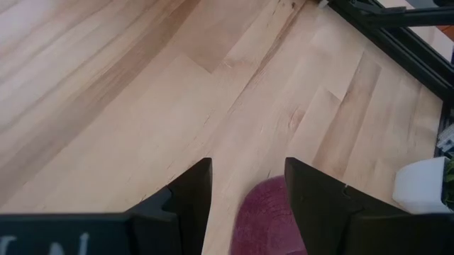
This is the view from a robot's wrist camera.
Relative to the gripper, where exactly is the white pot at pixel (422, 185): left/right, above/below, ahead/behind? right 0.245 m, down 0.117 m and forward 0.162 m
